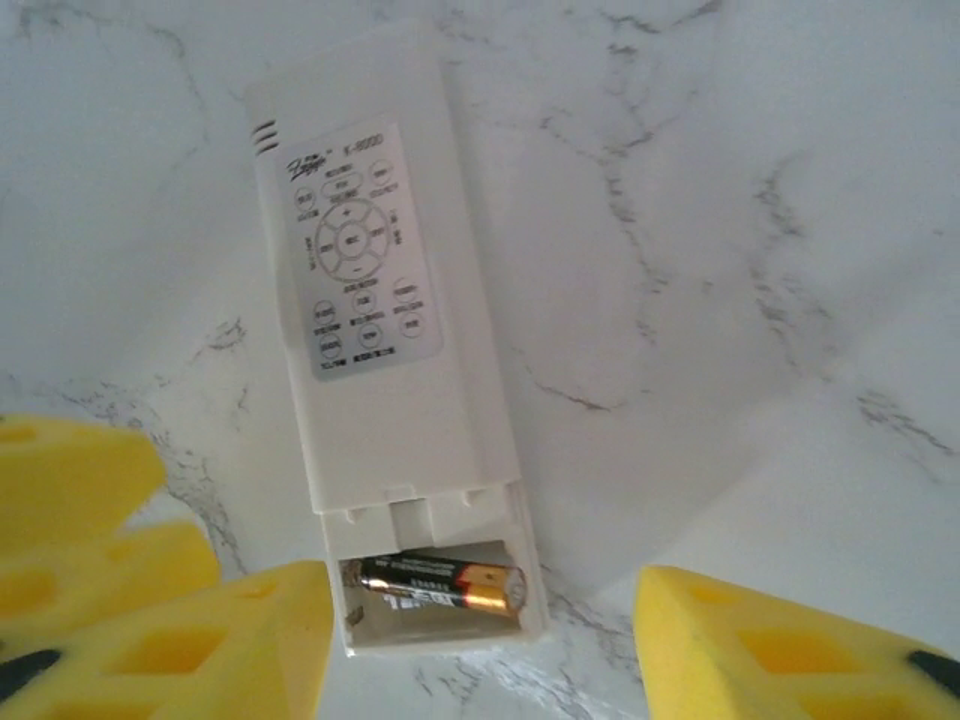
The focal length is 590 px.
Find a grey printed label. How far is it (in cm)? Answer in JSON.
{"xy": [353, 248], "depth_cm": 14.5}
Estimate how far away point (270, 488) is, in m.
0.172
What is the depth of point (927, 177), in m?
0.125
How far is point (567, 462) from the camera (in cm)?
14.7
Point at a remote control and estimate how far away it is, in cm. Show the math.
Position in the image: (383, 420)
Edge pixels: (329, 51), (448, 647)
Apparent size = sqrt((448 - 329)**2 + (647 - 51)**2) = 608 px
Real size ~ 15.1 cm
Distance from the camera = focal length * real size / apparent size = 590 * 15.1 / 608 = 14.7 cm
